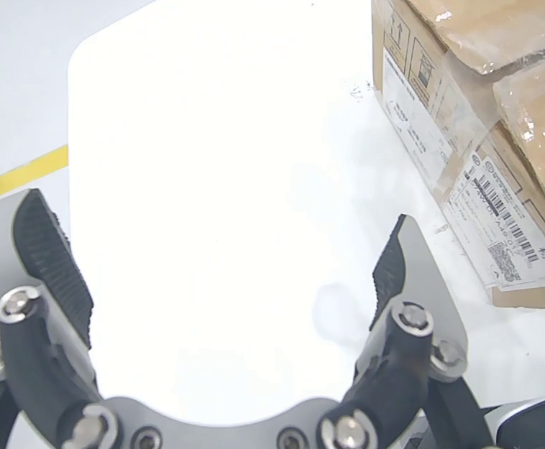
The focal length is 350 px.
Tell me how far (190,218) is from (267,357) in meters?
0.172

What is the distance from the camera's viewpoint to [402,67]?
10.01 inches

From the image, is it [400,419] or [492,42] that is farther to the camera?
[492,42]

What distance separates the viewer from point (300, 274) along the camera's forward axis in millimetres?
355

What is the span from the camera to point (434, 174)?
0.299 m

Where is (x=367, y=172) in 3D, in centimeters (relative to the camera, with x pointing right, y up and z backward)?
(9.4, 5.3, -35.8)

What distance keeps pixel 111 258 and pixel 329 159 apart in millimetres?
287

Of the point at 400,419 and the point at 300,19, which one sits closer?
the point at 400,419

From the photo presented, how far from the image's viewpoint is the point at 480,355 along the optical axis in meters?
0.308

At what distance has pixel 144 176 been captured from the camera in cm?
42.4

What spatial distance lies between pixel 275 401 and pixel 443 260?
20.2 centimetres

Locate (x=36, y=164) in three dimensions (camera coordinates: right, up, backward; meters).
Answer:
(-0.987, 0.249, -1.293)

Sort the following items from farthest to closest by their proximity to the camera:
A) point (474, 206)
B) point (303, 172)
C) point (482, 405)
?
point (303, 172)
point (482, 405)
point (474, 206)

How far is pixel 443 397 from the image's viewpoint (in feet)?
0.277

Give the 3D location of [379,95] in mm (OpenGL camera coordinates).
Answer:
(107, 128, -351)

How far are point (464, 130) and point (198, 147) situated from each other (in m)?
0.287

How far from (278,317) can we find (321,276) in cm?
6.0

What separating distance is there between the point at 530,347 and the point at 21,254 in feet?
1.187

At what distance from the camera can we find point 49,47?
4.685 feet

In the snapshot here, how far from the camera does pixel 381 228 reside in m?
0.345

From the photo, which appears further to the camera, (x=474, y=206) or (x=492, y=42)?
(x=474, y=206)

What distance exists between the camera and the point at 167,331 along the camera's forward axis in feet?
1.235

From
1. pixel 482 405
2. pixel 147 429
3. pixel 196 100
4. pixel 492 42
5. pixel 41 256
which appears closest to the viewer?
pixel 147 429
